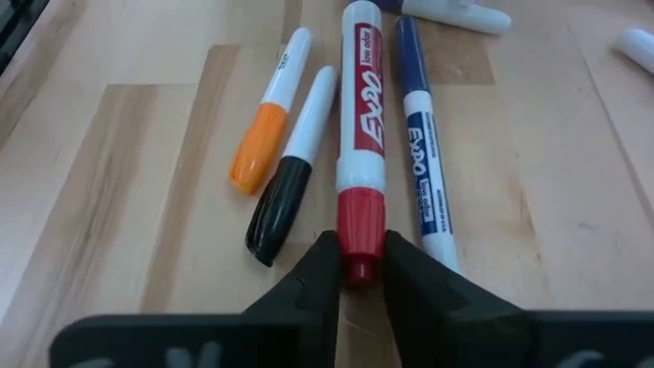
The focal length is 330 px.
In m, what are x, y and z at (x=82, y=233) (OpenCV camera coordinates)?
(-0.089, 0.017, 0.119)

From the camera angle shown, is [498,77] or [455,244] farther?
[498,77]

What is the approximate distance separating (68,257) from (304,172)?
0.287 feet

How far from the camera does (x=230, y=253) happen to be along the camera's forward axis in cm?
11.4

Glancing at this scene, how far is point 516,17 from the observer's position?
167mm

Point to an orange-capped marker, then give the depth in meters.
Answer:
[268, 112], 0.128 meters

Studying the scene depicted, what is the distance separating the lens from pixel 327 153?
0.132m

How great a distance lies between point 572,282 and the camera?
10.7 centimetres

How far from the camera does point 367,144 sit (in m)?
0.112

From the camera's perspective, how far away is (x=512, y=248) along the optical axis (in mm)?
113

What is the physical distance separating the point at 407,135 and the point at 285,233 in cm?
6.4

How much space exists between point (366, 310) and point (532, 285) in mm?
55

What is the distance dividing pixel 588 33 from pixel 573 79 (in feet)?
0.112

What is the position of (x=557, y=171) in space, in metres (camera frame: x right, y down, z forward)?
(0.087, -0.006, 0.126)

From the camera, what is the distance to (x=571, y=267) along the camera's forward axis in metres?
0.109

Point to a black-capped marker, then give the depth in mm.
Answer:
(291, 168), 117 mm

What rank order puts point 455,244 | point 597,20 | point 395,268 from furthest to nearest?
point 597,20 → point 455,244 → point 395,268

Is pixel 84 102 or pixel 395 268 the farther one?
pixel 84 102

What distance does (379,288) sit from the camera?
0.108 m

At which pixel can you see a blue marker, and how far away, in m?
(421, 153), 0.120 m

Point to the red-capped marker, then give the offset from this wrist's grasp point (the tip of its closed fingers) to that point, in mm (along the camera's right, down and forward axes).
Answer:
(360,133), offset (0, -36, 5)
